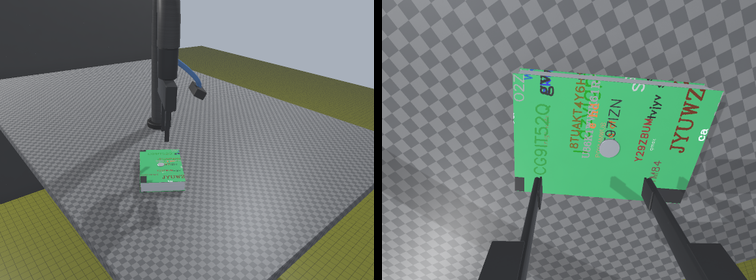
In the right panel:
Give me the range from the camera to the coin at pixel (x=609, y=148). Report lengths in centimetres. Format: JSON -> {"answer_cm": 22}
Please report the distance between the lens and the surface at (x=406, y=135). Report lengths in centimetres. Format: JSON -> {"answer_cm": 25}
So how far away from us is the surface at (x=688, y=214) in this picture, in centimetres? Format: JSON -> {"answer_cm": 30}
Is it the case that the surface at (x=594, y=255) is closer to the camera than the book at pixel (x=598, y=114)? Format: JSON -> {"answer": false}
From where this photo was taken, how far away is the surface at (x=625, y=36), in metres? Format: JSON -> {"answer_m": 0.21}
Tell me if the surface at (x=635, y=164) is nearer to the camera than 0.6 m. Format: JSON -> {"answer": true}
